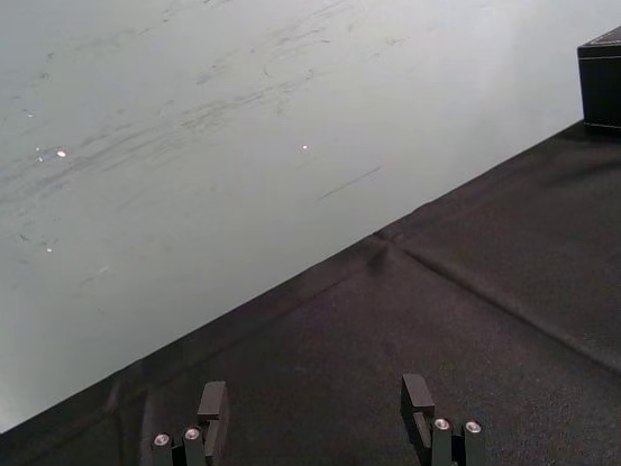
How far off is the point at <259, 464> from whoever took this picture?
28.7cm
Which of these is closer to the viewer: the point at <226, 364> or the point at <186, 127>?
the point at <226, 364>
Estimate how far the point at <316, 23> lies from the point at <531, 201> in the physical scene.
30.4cm
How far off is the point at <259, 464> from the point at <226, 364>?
11.8cm
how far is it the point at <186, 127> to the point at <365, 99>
22.6cm
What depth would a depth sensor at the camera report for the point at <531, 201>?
44.3cm
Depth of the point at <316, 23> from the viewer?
50.4cm
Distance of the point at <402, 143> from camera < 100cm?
yes
